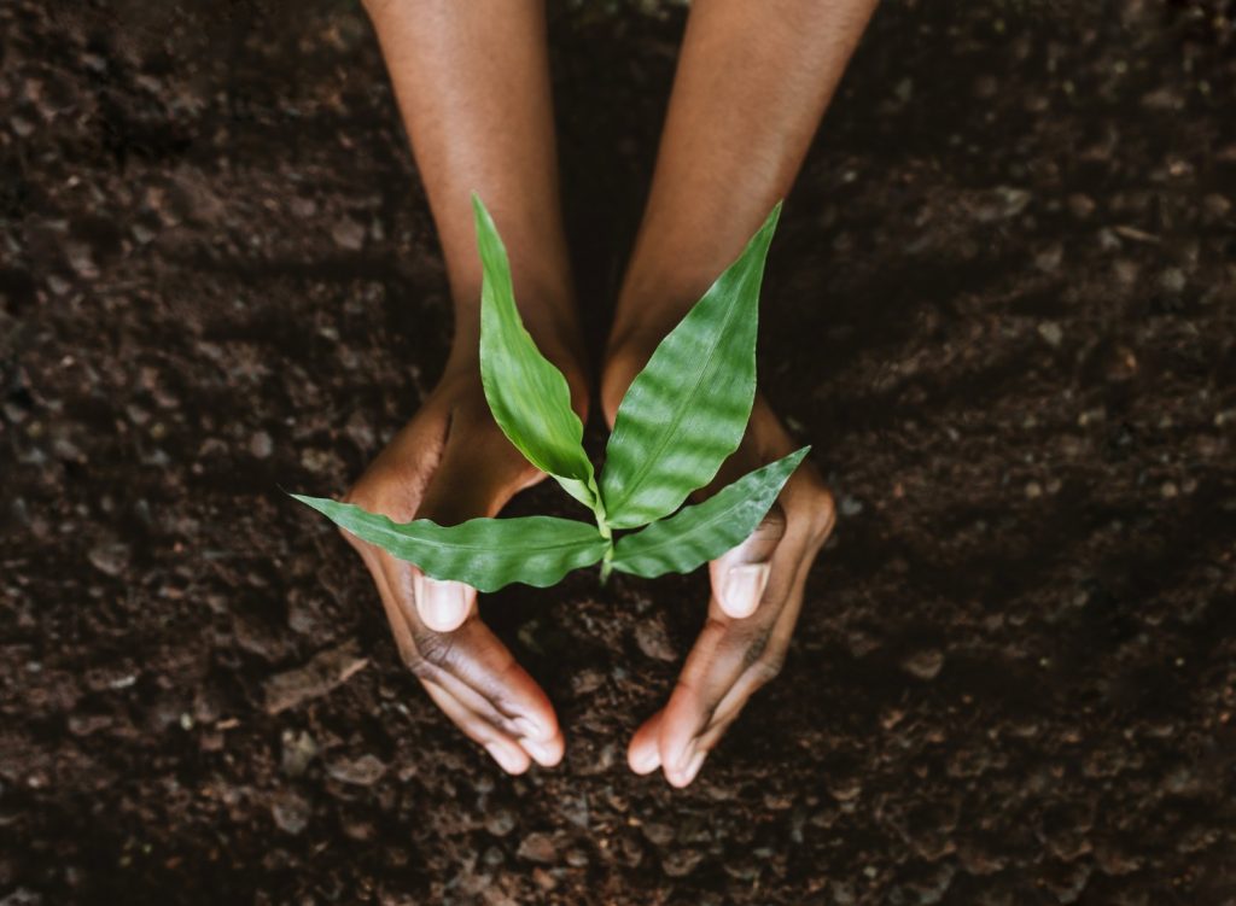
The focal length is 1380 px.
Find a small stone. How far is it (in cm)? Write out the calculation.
Pixel: (313, 677)
Opposite edges: (266, 702), (359, 653)
Span in pixels = √((359 − 266)² + (702 − 653)²) = 105 px
True span ≈ 4.9 cm
Depth = focal length × true span ÷ span in pixels = 1380 × 4.9 ÷ 105 = 64.4 cm
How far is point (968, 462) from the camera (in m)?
0.67
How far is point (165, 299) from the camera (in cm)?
67.2
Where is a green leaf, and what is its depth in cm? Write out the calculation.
Pixel: (687, 397)
Opposite edges: (623, 525), (779, 204)
Span in pixels = √((779 − 623)² + (525 − 204)²) = 357 px
True span ≈ 12.3 cm
Depth = focal length × true span ÷ span in pixels = 1380 × 12.3 ÷ 357 = 47.5 cm
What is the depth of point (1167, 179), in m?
0.69
